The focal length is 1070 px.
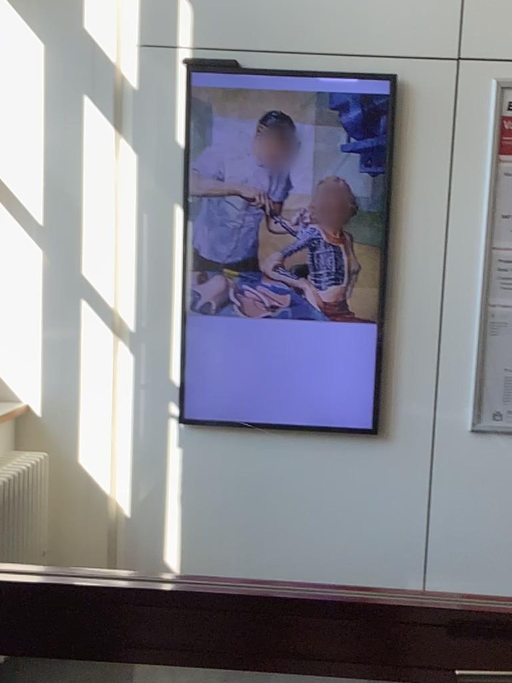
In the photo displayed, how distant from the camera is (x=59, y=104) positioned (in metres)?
3.89

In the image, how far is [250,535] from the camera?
3.94m

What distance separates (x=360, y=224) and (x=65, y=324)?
3.70 ft

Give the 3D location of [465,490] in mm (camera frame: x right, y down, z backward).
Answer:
(764, 541, -3847)

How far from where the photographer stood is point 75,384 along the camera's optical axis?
397 cm

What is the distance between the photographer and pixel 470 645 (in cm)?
115

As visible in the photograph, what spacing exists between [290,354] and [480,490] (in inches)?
33.5

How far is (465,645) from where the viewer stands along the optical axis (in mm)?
1154

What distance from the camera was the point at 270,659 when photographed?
1.21 meters

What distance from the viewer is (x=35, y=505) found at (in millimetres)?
3974

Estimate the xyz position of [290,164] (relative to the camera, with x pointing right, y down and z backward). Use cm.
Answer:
(12, -62, -379)

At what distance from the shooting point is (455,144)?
3740 mm

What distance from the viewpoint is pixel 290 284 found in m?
3.87

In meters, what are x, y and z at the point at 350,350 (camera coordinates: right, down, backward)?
(0.34, 0.03, -3.83)
